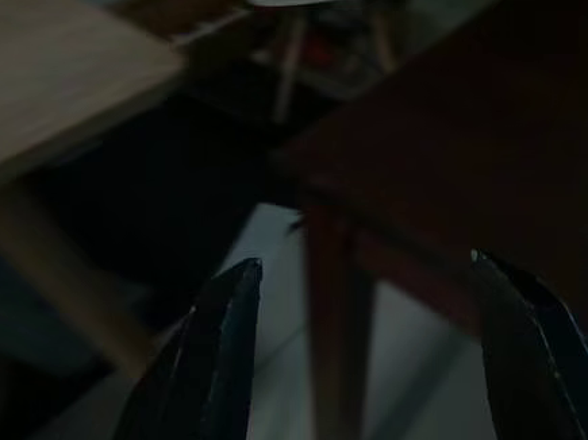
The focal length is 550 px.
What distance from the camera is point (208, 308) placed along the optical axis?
0.09m

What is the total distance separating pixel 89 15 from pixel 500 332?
382 mm

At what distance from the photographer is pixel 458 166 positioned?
321mm

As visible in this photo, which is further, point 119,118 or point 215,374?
point 119,118

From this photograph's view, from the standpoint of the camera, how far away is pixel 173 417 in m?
0.07

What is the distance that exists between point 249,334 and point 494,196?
24.1 centimetres

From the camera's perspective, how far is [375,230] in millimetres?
328

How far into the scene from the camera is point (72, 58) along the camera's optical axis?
0.35 meters

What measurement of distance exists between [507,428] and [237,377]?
44mm

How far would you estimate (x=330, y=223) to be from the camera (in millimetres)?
358

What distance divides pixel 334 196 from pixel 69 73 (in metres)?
0.18

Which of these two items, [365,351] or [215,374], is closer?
[215,374]

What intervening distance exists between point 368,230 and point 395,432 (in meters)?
0.60

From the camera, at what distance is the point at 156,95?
13.46 inches

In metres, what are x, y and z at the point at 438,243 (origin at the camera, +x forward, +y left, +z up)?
(0.288, -0.077, -0.013)

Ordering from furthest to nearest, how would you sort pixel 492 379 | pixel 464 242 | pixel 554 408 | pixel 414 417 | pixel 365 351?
pixel 414 417 → pixel 365 351 → pixel 464 242 → pixel 492 379 → pixel 554 408

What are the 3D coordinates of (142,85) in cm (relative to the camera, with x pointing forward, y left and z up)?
(33.3, 9.1, 8.1)

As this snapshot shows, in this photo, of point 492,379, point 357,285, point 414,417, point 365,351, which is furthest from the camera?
point 414,417

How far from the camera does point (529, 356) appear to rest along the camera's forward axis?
8.0 cm

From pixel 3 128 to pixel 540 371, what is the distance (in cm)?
30.7

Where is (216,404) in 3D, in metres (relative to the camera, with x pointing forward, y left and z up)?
(0.074, 0.010, -0.025)

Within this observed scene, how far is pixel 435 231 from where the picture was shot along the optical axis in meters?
0.29

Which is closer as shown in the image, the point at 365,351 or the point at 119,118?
the point at 119,118
